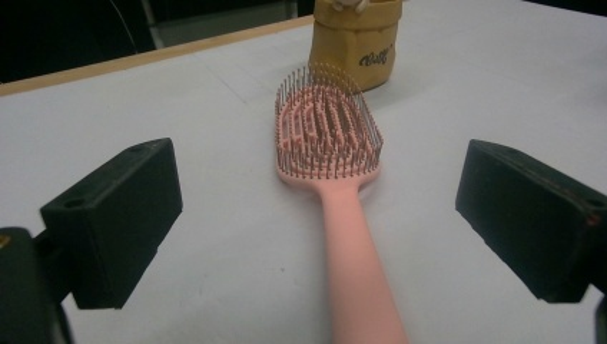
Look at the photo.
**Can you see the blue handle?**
no

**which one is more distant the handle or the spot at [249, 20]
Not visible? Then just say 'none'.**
It's the spot at [249, 20].

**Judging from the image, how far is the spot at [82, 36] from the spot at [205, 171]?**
Somewhere around 147.0 cm.

